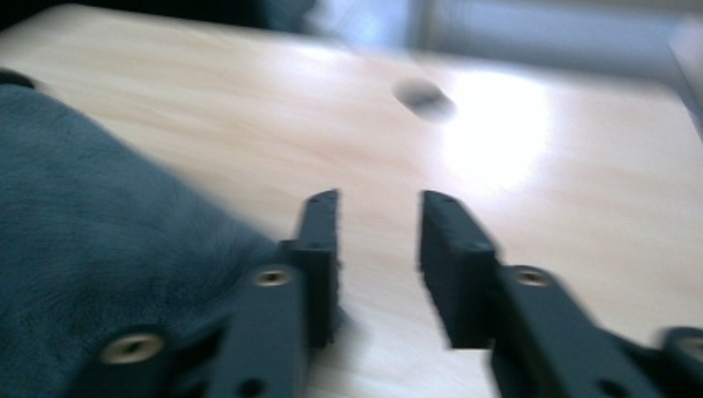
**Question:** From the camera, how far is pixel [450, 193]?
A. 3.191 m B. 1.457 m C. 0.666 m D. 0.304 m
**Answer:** D.

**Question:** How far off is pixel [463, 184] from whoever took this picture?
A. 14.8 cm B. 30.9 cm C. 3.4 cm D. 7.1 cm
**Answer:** B.

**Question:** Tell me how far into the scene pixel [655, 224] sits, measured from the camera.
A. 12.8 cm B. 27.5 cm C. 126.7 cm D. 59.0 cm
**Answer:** B.

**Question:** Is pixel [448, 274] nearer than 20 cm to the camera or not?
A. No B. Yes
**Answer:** B.

